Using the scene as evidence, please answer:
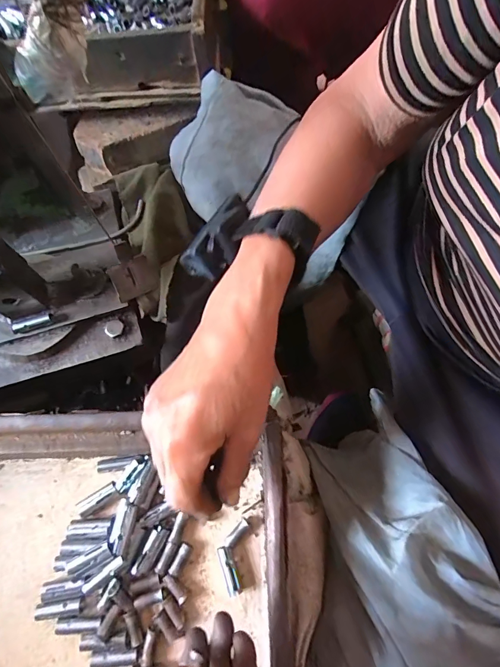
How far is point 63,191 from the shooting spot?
0.40 m

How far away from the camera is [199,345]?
0.23 m

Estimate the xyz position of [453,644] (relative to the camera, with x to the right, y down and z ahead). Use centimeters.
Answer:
(14.6, 22.3, 26.7)

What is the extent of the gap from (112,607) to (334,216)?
37.0 centimetres

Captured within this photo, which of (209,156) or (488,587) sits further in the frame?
(209,156)

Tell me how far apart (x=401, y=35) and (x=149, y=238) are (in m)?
0.28

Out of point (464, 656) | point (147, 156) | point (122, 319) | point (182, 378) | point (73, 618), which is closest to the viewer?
point (182, 378)

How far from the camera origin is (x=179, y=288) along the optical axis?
0.40m

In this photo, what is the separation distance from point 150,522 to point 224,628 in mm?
118

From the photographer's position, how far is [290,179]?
287mm

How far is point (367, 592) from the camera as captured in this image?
287 mm

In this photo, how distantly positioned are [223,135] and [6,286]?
0.28 m

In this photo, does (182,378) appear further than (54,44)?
No

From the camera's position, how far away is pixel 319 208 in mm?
303

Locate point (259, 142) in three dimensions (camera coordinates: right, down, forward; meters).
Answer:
(0.011, -0.218, 0.426)

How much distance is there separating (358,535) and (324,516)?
0.06 meters

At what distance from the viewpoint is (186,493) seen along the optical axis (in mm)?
212

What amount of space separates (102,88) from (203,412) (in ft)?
1.62

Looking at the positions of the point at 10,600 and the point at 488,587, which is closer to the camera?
the point at 488,587

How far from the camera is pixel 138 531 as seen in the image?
0.32m

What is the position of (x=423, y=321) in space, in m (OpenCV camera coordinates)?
(0.176, -0.012, 0.377)

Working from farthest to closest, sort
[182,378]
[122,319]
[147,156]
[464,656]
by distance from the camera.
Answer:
[147,156] > [122,319] > [464,656] > [182,378]

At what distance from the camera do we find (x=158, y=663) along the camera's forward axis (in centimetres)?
29.8
